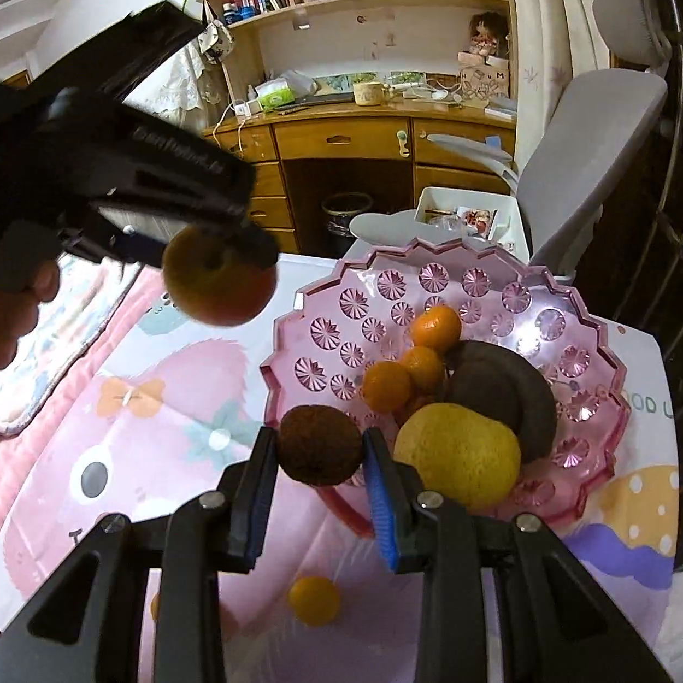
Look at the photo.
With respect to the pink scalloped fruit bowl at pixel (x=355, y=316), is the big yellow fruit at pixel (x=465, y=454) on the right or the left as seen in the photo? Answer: right
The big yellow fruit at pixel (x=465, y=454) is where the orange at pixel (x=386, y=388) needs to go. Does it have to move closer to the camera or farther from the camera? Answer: closer
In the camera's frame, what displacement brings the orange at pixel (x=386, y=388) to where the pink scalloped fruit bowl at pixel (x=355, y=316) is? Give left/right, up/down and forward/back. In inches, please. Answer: 0.6 to the left, 2.2 up and 2.2 forward
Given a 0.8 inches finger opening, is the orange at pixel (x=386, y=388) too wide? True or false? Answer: True.
